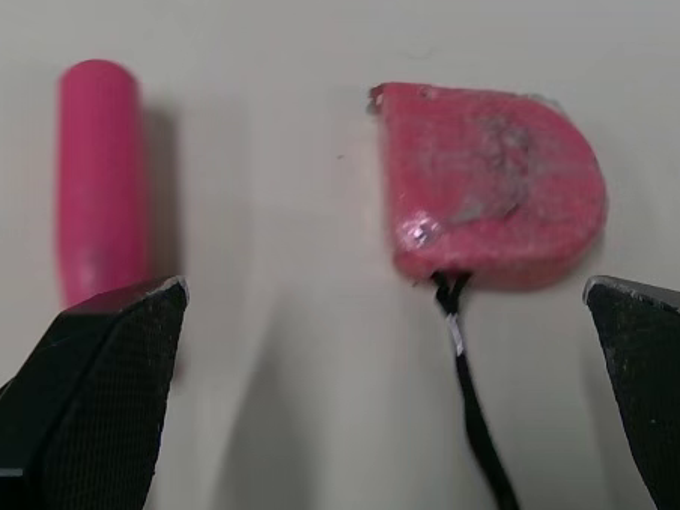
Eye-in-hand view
Between the surface at (384, 209) and the surface at (289, 421), what's closest to the camera? Tell me briefly.

The surface at (289, 421).

Is the surface at (372, 91) more in the foreground than the surface at (403, 417)? (Y/N)

N.

Can you measure the surface at (289, 421) to the surface at (575, 133)? Tell me briefly.

Estimated: 11.0 cm.

Please tell me whether the surface at (575, 133) or the surface at (382, 421) is farther from the camera. Answer in a sentence.

The farther one is the surface at (575, 133).

what is distance of the surface at (236, 146) to the camera
Answer in a sentence.

It's roughly 16.7 cm from the lens.

Measure the straight-line distance from the surface at (384, 209) to the surface at (382, 421). Answer in a sentence.

My estimate is 5.7 cm.

